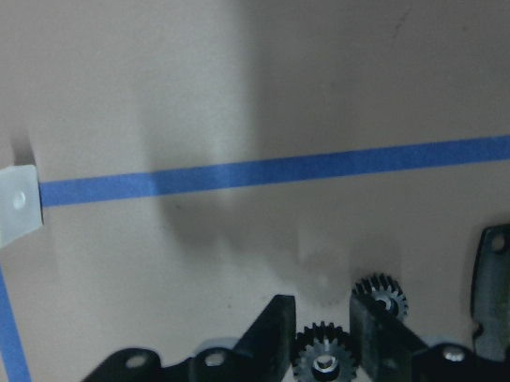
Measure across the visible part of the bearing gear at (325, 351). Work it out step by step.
Real span ≈ 1.9 cm
Endpoints: (294, 351), (352, 351)
Span in pixels = 352 − 294 = 58 px
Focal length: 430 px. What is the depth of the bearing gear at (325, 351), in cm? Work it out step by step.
Depth = focal length × real span / span in pixels = 430 × 1.9 / 58 = 14.1 cm
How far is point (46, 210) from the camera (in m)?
0.169
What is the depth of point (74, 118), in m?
0.161
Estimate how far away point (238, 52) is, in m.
0.158
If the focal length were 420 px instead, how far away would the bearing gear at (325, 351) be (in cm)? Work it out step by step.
Depth = focal length × real span / span in pixels = 420 × 1.9 / 58 = 13.8 cm
